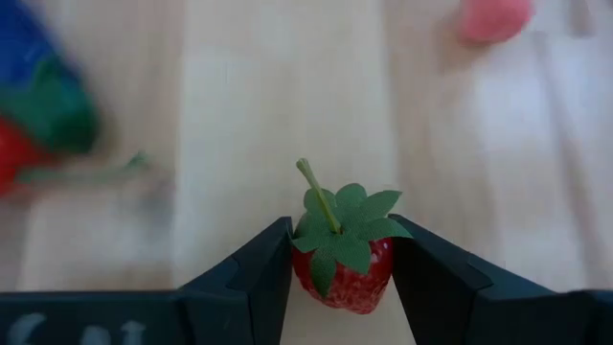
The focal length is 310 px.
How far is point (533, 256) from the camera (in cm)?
14.0
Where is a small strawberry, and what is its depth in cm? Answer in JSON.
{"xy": [346, 229], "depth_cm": 8.9}
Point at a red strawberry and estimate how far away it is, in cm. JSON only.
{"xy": [358, 288], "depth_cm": 8.4}
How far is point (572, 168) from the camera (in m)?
0.157
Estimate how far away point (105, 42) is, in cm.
11.9
